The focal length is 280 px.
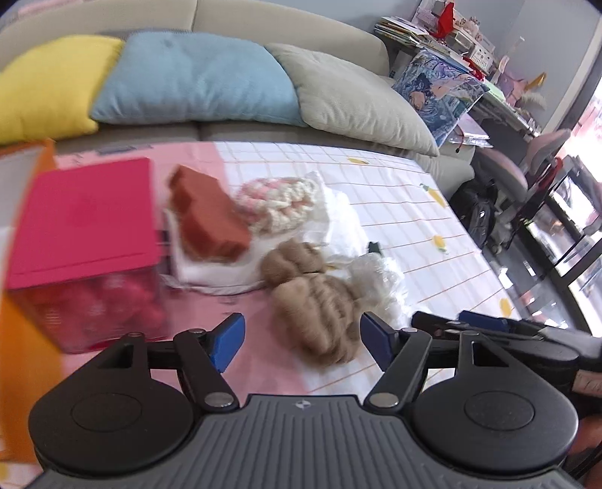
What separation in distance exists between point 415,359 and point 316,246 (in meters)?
0.243

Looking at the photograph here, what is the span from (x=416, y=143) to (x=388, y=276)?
533mm

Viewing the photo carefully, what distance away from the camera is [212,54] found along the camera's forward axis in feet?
1.497

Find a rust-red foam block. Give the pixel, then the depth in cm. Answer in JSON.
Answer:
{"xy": [209, 210], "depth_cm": 26.3}

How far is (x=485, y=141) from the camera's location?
887 mm

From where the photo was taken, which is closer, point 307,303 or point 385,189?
point 307,303

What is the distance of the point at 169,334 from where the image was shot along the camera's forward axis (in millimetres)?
229

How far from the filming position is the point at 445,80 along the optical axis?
0.710m

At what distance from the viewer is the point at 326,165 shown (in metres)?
0.488

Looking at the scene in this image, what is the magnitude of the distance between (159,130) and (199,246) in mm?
340

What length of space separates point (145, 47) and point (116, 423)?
26.15 inches

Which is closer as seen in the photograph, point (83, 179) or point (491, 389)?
point (491, 389)

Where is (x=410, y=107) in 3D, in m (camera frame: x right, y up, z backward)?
(0.309, 0.413, -0.684)

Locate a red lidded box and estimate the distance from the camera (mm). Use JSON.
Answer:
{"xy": [87, 221], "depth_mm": 146}

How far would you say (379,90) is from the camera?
2.105 ft

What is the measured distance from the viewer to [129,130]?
0.403 meters

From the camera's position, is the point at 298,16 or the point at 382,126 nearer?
the point at 382,126

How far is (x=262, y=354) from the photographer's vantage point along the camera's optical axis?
249 mm

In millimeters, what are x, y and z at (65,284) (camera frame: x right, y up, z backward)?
(-153, -21, -132)
